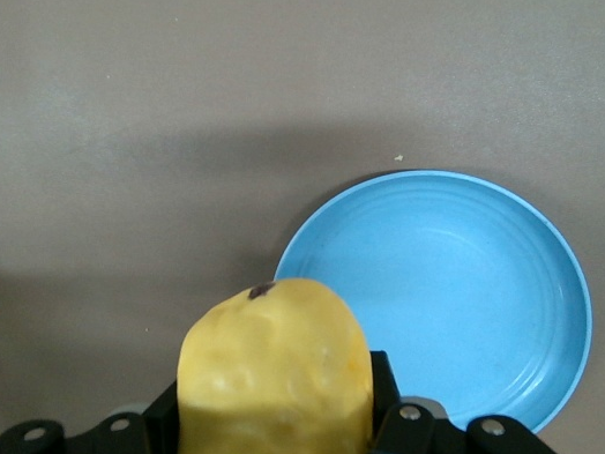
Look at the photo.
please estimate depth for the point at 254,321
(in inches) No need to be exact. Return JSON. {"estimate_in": 5}
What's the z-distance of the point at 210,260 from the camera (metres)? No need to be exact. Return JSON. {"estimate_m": 0.33}
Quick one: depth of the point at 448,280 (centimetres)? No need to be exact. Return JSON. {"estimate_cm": 29}
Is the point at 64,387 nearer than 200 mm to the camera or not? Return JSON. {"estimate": false}
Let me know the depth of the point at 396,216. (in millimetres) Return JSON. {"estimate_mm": 284}
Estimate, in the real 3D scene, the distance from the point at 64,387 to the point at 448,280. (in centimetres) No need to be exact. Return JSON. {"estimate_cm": 32}
